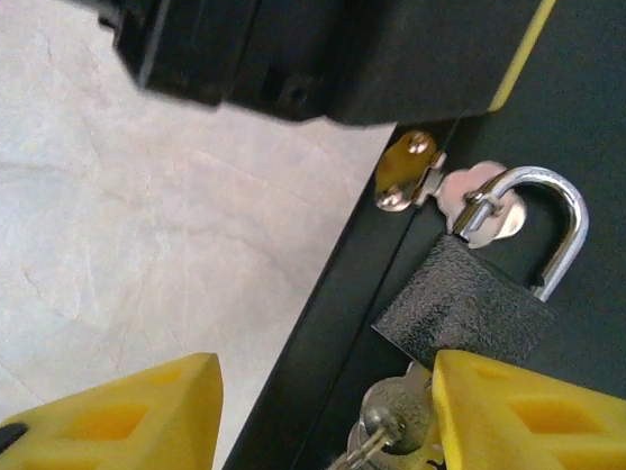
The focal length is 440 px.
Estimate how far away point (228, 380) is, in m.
0.281
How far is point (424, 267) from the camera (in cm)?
10.8
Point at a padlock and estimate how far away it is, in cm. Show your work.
Position in the image: (457, 303)
Edges: (444, 235), (553, 315)
Size in the image = √((553 - 444)² + (315 - 235)²) = 135 px
True size ≈ 3.1 cm
Depth = focal length × true size / size in the image = 440 × 3.1 / 135 = 10.1 cm
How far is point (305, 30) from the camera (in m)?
0.075
